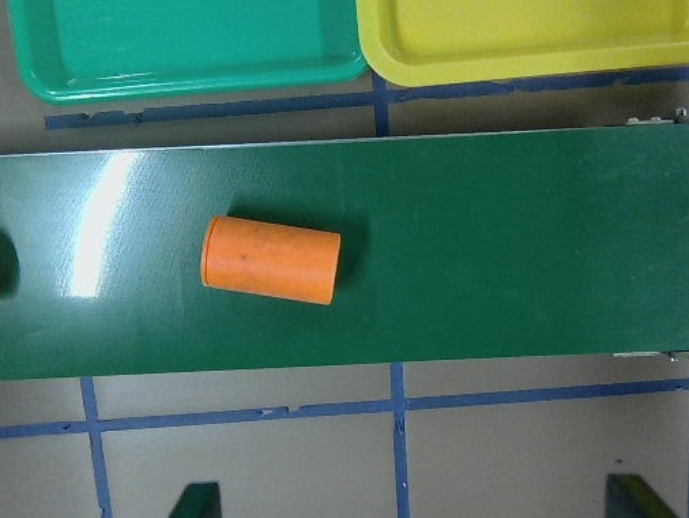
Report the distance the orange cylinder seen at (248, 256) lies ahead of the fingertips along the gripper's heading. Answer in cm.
23.2

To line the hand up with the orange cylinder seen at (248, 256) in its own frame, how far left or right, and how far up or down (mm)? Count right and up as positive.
(-82, 37)

